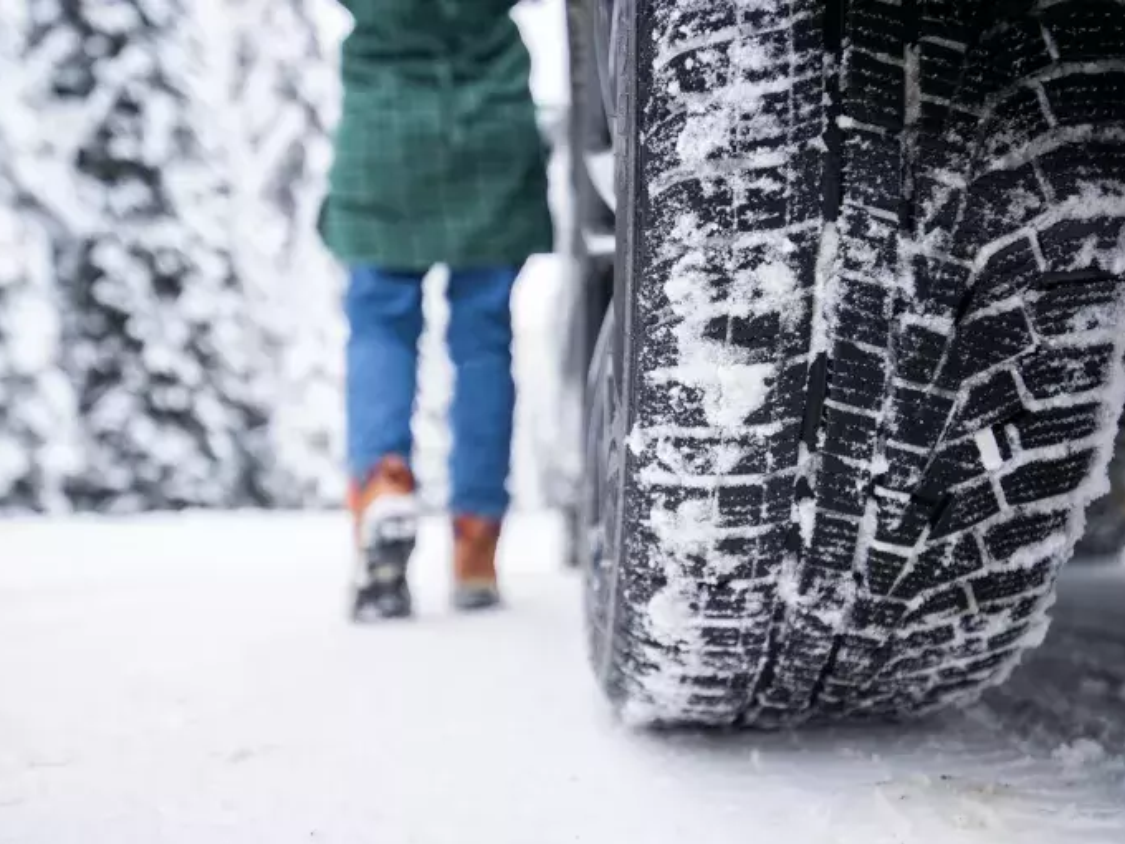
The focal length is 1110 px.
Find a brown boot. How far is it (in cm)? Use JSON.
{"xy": [382, 540], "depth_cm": 176.8}
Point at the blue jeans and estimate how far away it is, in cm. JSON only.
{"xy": [397, 376], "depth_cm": 181.7}
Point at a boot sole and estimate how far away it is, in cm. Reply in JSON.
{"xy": [384, 583], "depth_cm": 177.2}
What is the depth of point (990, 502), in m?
0.939
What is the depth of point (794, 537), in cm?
94.8
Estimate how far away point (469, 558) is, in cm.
193.1
